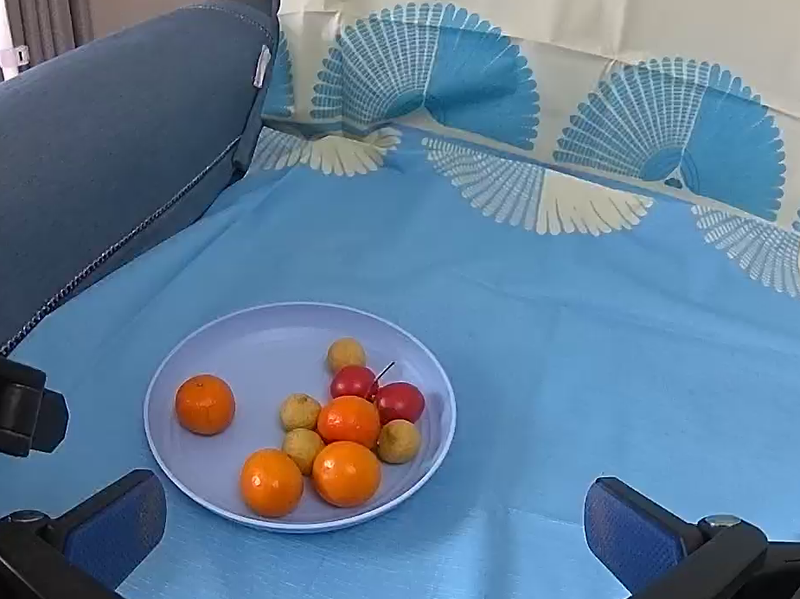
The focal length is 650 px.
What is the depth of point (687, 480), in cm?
38.2
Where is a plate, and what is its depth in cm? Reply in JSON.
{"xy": [265, 350], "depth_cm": 45.4}
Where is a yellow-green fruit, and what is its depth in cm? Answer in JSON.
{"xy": [400, 440], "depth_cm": 38.0}
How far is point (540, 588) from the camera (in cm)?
32.5
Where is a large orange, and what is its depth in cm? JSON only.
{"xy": [347, 471], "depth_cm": 35.0}
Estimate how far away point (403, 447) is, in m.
0.379
